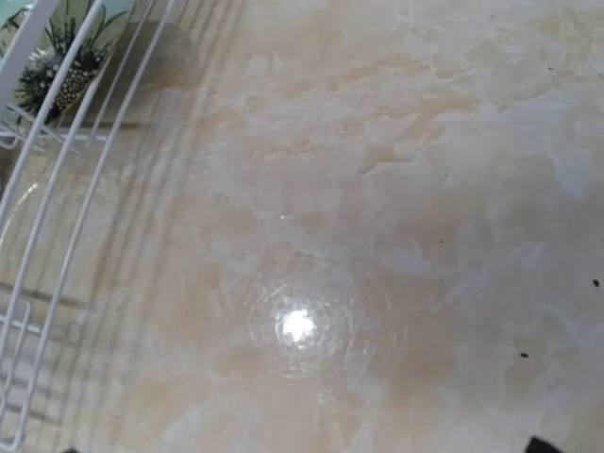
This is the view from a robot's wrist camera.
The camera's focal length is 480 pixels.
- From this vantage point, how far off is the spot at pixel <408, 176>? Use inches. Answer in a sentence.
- From the viewpoint of this photo, the spot at pixel <408, 176> is 9.2 inches away.
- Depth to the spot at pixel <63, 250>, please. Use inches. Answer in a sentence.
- The z-distance from the camera to the spot at pixel <63, 250> is 10.5 inches.
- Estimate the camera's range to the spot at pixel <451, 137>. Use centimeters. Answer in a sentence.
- Measured from the camera, the spot at pixel <451, 137> is 23.6 centimeters away.
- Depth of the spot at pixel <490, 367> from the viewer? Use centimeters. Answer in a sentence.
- From the viewpoint of this photo, the spot at pixel <490, 367> is 19.5 centimeters away.
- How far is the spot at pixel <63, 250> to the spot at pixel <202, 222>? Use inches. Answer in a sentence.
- A string stretched from the spot at pixel <63, 250> to the spot at pixel <202, 222> would measure 3.5 inches.
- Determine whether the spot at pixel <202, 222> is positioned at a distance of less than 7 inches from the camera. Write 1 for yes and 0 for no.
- 0
